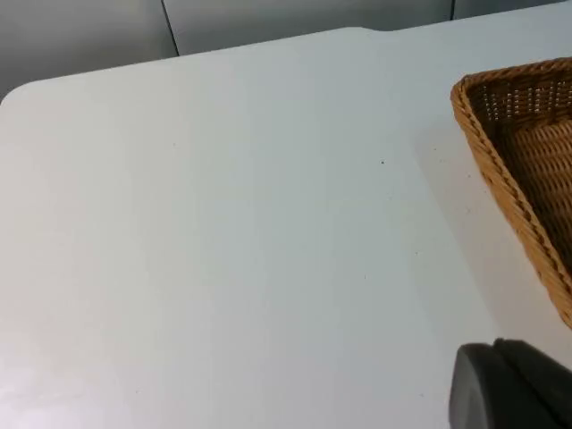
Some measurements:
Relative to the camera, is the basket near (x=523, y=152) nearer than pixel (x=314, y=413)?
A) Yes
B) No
B
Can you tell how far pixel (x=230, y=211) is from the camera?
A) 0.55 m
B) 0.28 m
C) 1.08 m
A
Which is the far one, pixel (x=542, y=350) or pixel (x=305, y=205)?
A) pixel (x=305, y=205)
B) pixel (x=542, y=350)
A
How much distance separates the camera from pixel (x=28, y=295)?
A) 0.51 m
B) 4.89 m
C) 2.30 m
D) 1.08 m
A
